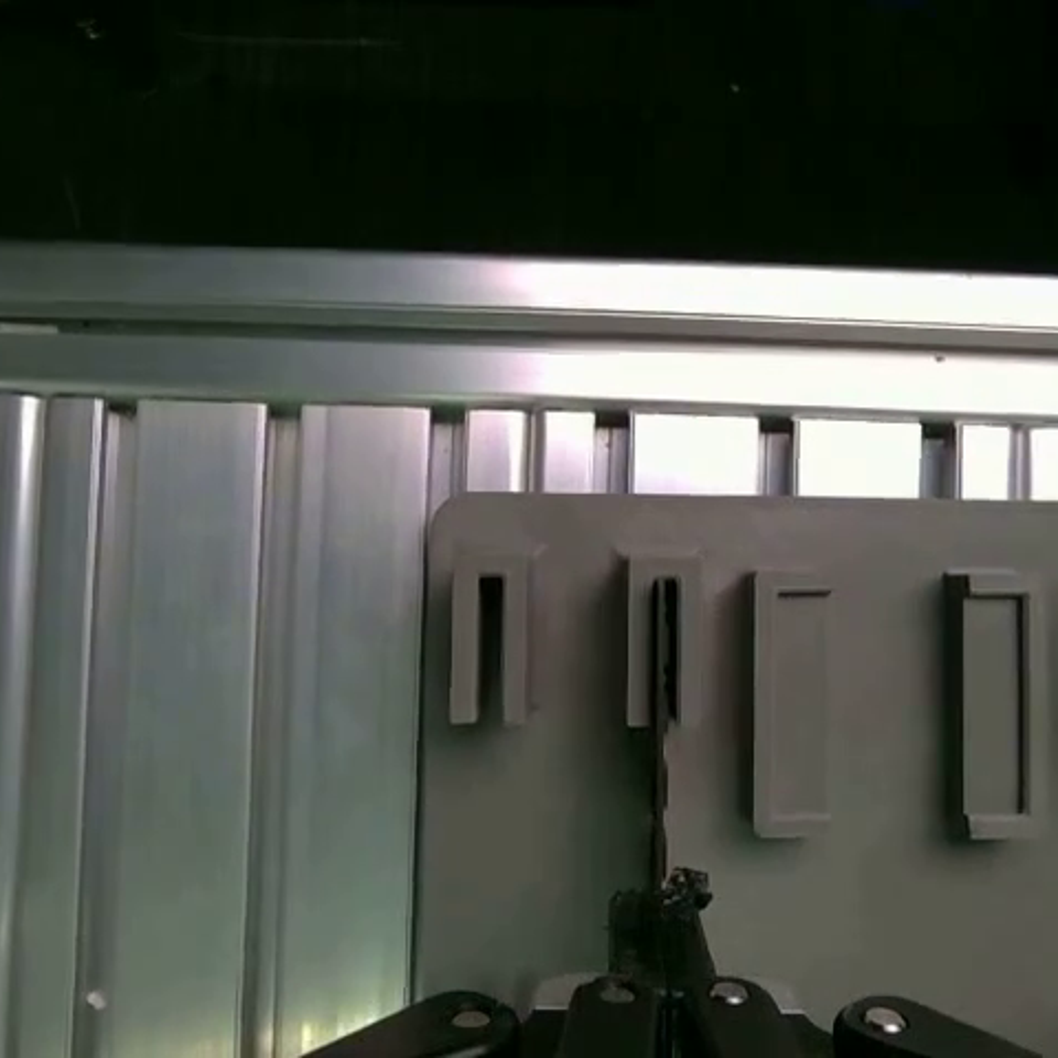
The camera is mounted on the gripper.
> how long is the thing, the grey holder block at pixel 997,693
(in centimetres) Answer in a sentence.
I'd guess 5.8 cm.
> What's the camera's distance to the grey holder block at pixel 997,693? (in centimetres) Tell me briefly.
Approximately 19.3 cm.
